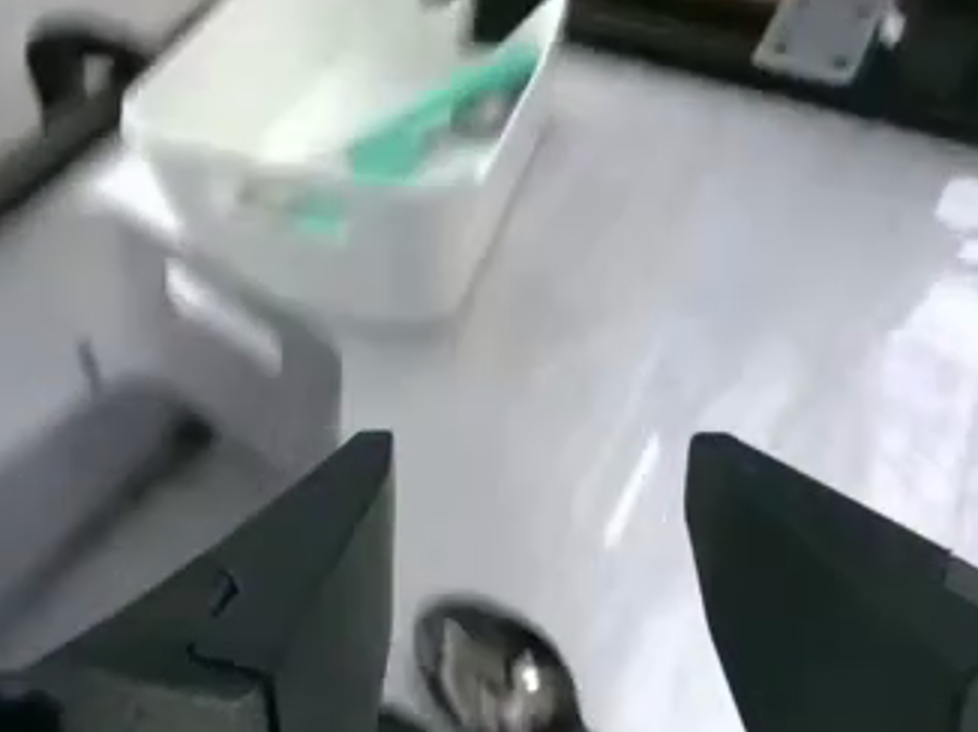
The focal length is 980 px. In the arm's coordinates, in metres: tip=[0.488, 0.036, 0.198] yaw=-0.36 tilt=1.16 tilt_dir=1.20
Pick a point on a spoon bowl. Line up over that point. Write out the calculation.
Spoon bowl: at (496, 673)
Where the gripper would land: below the picture
Offset right in the picture: about 0.002 m
Offset up in the picture: about 0.066 m
Picture right, in the arm's axes = (cos(yaw), sin(yaw)) = (cos(-0.36), sin(-0.36)) = (0.936, -0.352)
Picture up, in the arm's axes = (-sin(yaw), cos(yaw)) = (0.352, 0.936)
Move = offset right * picture right + offset up * picture up = 0.002 * (0.936, -0.352) + 0.066 * (0.352, 0.936) = (0.025, 0.061) m
Goal = tip + move = (0.488, 0.036) + (0.025, 0.061) = (0.513, 0.097) m
Distance to move = sqrt(0.025^2 + 0.061^2) = 0.066 m
Lined up to begin with (within 0.02 m)? 0.066 >= 0.02, so no
